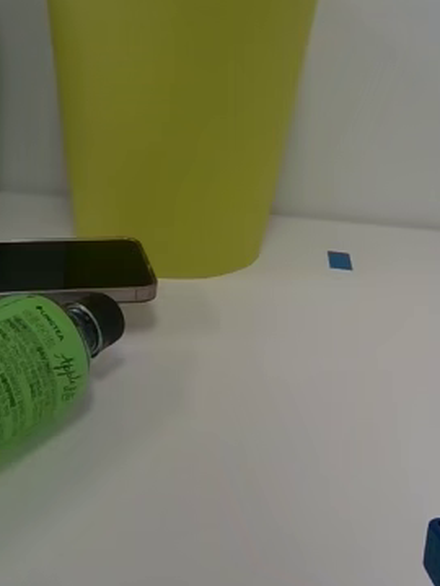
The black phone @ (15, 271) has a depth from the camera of 390 mm.
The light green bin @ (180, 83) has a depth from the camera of 423 mm.
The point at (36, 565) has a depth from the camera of 238 mm.
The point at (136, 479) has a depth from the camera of 288 mm.
